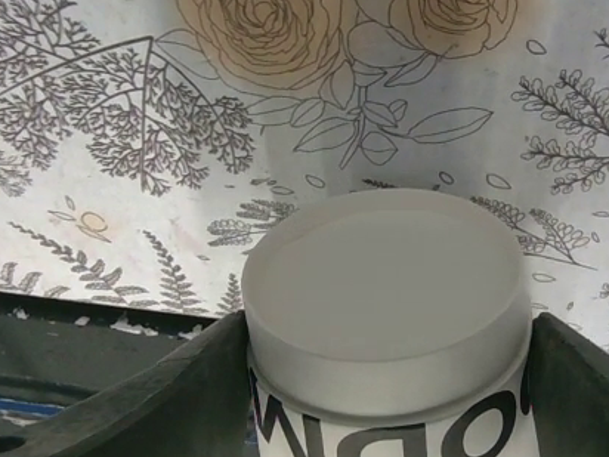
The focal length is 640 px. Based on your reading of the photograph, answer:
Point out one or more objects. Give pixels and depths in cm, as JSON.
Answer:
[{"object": "cup", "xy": [389, 284], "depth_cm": 13.0}]

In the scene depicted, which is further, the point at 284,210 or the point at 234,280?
the point at 234,280

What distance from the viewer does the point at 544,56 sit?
0.14 m

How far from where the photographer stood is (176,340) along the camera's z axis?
23.1cm

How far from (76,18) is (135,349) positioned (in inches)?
4.93

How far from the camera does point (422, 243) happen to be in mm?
140

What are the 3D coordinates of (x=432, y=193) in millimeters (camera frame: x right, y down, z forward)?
(32, -9, 155)

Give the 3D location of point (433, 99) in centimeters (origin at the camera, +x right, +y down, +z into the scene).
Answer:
(3.1, -3.0, 14.8)

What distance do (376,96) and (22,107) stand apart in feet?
0.30

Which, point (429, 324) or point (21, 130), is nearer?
point (429, 324)

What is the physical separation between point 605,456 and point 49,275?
186mm

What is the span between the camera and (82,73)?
166 mm

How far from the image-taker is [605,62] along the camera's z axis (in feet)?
0.43

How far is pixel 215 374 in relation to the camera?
117mm

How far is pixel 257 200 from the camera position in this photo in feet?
0.59

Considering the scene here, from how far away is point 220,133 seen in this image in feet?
0.56

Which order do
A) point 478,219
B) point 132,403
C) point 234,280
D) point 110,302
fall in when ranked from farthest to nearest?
point 110,302
point 234,280
point 478,219
point 132,403

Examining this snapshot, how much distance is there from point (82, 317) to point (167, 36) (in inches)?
4.74
